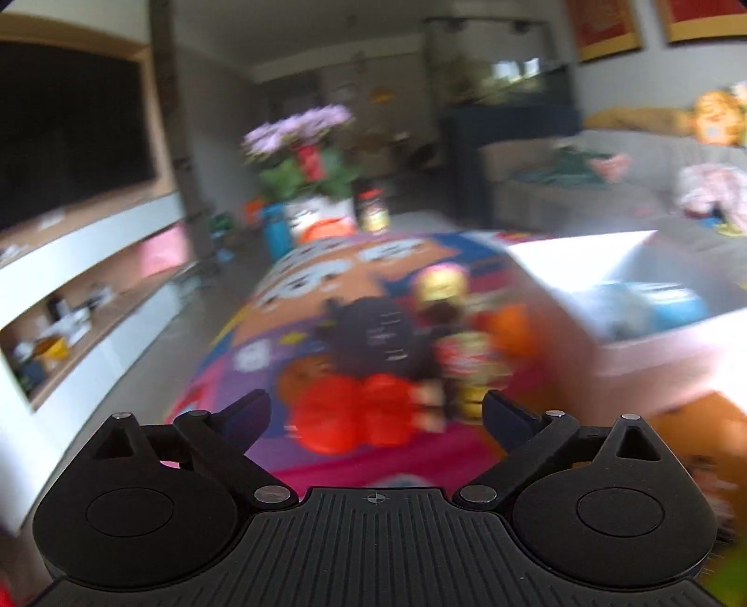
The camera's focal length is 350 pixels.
[request] From the camera's view, which of the two is not the rightmost: the blue pack or the red toy?
[reply] The red toy
[request] To push the blue pack off the nearer of the photo's left and right edges, which side of it do I poke, left or right?
[reply] Left
[request] Measuring distance in pixels from the image's bottom edge, which of the blue pack or the red toy is closer?
[reply] The red toy
